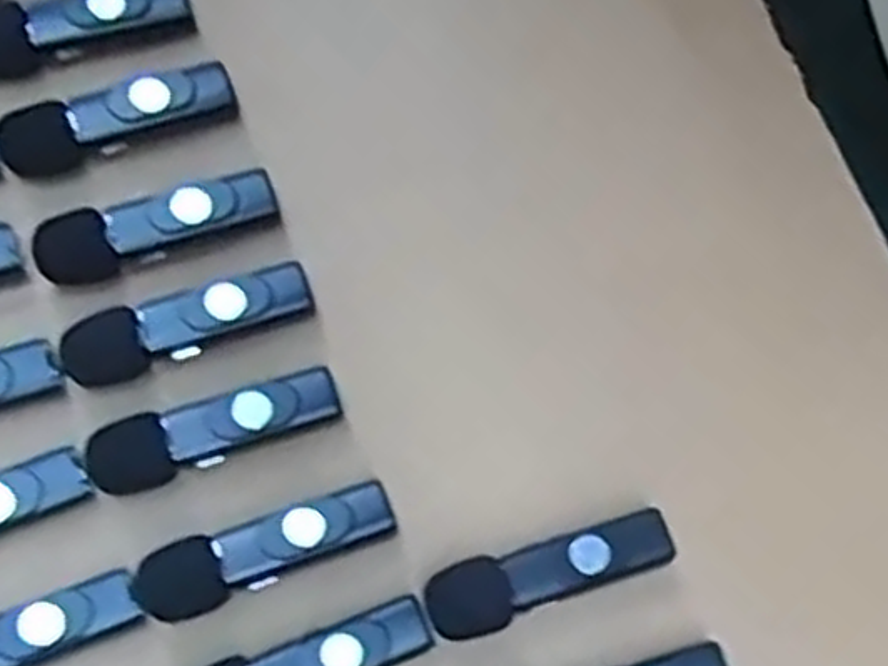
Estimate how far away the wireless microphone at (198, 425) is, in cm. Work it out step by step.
Edge pixels: (86, 469), (340, 396)
True size across the line of sight ≈ 7.0 cm
Size in pixels = sqrt((340 - 86)^2 + (469 - 396)^2) = 264 px
Focal length ≈ 1130 px
Depth = focal length * true size / size in pixels = 1130 * 7.0 / 264 = 30.0 cm
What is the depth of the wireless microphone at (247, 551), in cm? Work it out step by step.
Edge pixels: (135, 601), (386, 494)
True size across the line of sight ≈ 7.0 cm
Size in pixels = sqrt((386 - 135)^2 + (601 - 494)^2) = 273 px
Depth = focal length * true size / size in pixels = 1130 * 7.0 / 273 = 29.0 cm
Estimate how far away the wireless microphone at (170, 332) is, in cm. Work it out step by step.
Edge pixels: (59, 365), (308, 281)
True size across the line of sight ≈ 7.0 cm
Size in pixels = sqrt((308 - 59)^2 + (365 - 281)^2) = 263 px
Depth = focal length * true size / size in pixels = 1130 * 7.0 / 263 = 30.1 cm
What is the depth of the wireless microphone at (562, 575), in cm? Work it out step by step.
Edge pixels: (427, 613), (670, 533)
True size across the line of sight ≈ 6.7 cm
Size in pixels = sqrt((670 - 427)^2 + (613 - 533)^2) = 256 px
Depth = focal length * true size / size in pixels = 1130 * 6.7 / 256 = 29.6 cm
